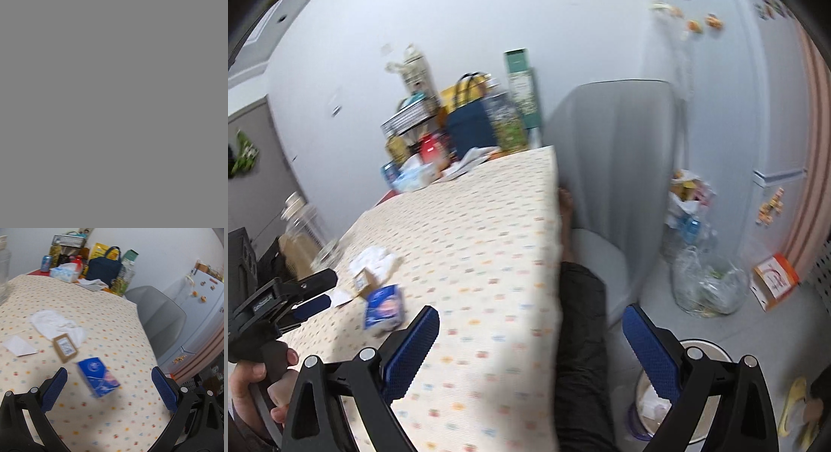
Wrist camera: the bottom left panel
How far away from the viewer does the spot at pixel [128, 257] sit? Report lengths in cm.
69.5cm
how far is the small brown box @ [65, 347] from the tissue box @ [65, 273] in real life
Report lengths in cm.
43.3cm
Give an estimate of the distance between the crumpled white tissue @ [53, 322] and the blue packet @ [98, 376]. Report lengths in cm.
15.7cm
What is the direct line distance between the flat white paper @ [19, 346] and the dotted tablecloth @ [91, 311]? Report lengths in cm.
25.3cm
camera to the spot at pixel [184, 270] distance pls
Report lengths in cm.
80.5cm
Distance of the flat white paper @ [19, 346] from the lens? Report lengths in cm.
14.6cm
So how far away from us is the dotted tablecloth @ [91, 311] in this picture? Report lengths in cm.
34.5cm
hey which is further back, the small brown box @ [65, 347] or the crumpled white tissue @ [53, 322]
the crumpled white tissue
